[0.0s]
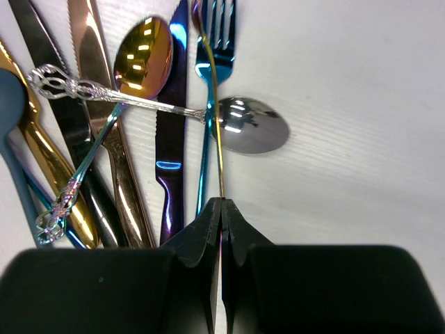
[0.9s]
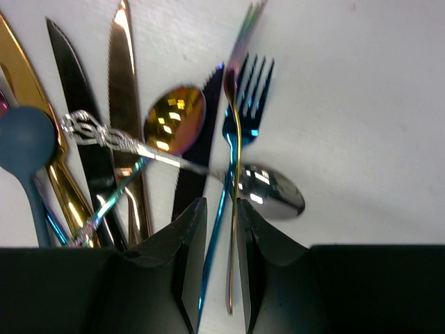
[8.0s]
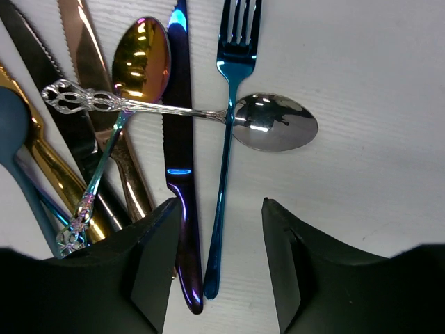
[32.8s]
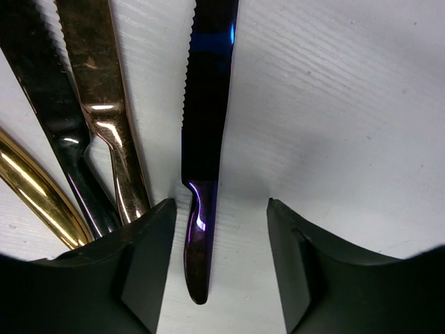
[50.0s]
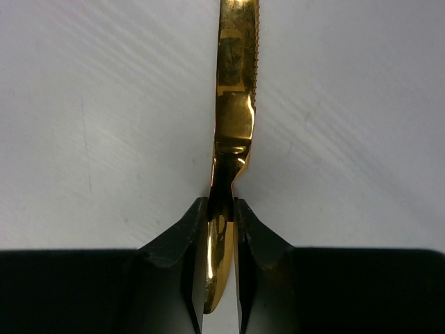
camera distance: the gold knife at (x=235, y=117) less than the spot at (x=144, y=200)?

Yep.

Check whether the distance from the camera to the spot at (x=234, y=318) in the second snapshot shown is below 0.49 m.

Yep.

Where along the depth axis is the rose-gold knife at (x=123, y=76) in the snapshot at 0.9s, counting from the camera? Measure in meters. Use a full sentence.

The distance between the camera and the rose-gold knife at (x=123, y=76) in the snapshot at 0.9s comes out to 0.174 m.

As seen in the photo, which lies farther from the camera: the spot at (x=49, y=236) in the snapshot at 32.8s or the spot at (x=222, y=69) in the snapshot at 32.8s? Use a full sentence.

Looking at the spot at (x=49, y=236) in the snapshot at 32.8s and the spot at (x=222, y=69) in the snapshot at 32.8s, the one further back is the spot at (x=49, y=236) in the snapshot at 32.8s.

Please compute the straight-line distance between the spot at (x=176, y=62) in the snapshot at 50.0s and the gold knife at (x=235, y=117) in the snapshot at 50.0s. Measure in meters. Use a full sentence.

A straight line from the spot at (x=176, y=62) in the snapshot at 50.0s to the gold knife at (x=235, y=117) in the snapshot at 50.0s would be 0.036 m long.

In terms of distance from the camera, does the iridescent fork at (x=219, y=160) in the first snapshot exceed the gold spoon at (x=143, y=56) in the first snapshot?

Yep.

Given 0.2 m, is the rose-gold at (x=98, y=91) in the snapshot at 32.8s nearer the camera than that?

Yep.

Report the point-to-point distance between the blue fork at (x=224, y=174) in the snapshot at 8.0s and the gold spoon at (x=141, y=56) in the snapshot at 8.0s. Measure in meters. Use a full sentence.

The estimated distance from the gold spoon at (x=141, y=56) in the snapshot at 8.0s to the blue fork at (x=224, y=174) in the snapshot at 8.0s is 0.086 m.

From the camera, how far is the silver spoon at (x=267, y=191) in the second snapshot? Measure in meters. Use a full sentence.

Looking through the camera, the silver spoon at (x=267, y=191) in the second snapshot is about 0.180 m away.

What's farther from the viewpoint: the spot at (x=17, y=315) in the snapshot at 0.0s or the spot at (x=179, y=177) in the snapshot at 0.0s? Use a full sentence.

From the camera's viewpoint, the farther of the spot at (x=17, y=315) in the snapshot at 0.0s and the spot at (x=179, y=177) in the snapshot at 0.0s is the spot at (x=179, y=177) in the snapshot at 0.0s.

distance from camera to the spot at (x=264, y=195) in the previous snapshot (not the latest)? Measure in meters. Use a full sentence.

Relative to the camera, the spot at (x=264, y=195) in the previous snapshot (not the latest) sits at a depth of 0.151 m.

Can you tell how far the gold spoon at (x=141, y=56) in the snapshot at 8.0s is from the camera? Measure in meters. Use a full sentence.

As far as I can tell, the gold spoon at (x=141, y=56) in the snapshot at 8.0s is 0.151 m from the camera.

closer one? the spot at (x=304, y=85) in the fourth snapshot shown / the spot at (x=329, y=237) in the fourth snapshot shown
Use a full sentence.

From the camera's viewpoint, the closer of the spot at (x=304, y=85) in the fourth snapshot shown and the spot at (x=329, y=237) in the fourth snapshot shown is the spot at (x=329, y=237) in the fourth snapshot shown.

